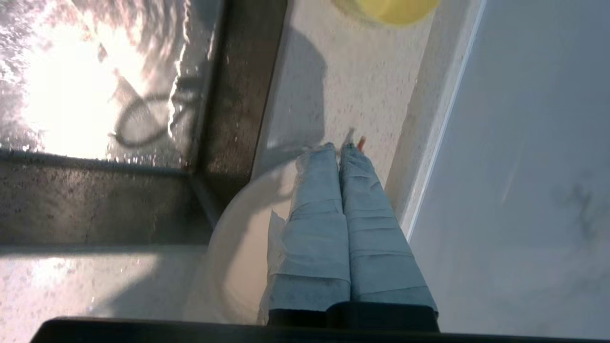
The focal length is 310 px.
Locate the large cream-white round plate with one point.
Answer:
[238, 257]

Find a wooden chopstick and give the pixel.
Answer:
(361, 141)

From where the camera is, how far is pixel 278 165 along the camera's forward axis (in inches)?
11.28
